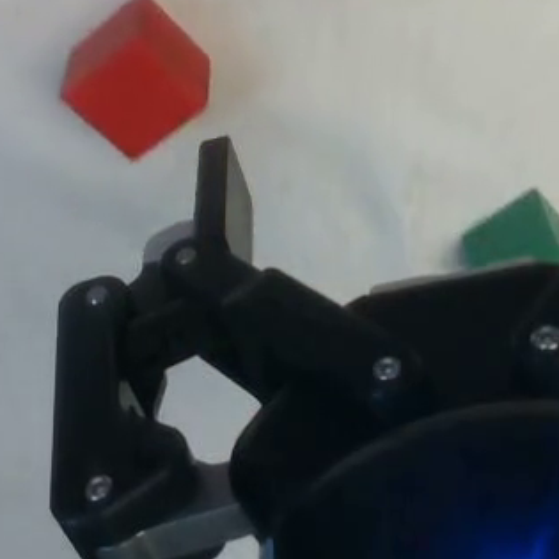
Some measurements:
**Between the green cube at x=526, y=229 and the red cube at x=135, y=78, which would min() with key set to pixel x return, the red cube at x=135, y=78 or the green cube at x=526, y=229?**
The red cube.

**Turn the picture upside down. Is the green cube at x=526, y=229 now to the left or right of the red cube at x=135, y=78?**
Left.

